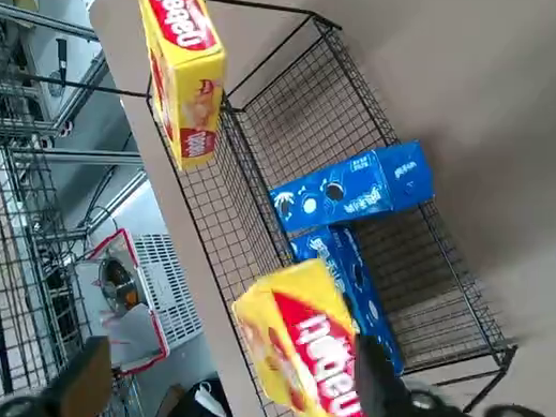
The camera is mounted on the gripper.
is the yellow snack box near 186,55 on the gripper's right side
Return a boolean.
False
What is the forward (approach-axis) distance from the jaw tips to the yellow snack box near 186,55? In inches, please.
Roughly 4.8 inches.
